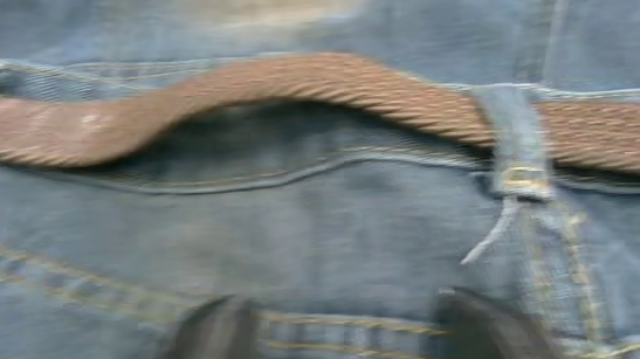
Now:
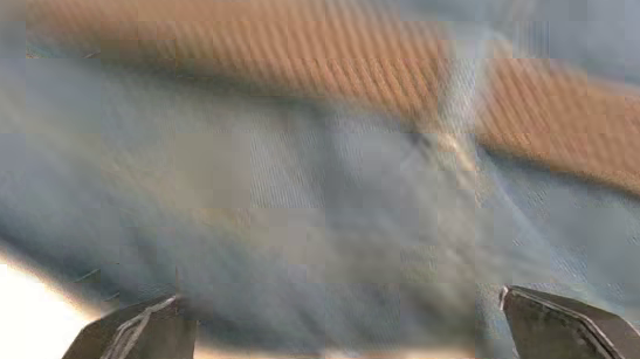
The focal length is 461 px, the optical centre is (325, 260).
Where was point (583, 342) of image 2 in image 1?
on the gripper
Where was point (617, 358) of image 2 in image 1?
on the gripper
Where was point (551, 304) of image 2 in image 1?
on the gripper
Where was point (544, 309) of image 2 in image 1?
on the gripper
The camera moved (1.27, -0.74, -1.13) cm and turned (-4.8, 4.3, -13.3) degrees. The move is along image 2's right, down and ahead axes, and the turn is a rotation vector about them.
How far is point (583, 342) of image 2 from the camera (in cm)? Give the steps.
Match in image 1: it moves with the camera, so can't triangulate
Depth by eye ≈ 7.3 cm
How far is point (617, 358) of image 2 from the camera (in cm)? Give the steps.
Match in image 1: it moves with the camera, so can't triangulate
Depth by eye ≈ 6.6 cm
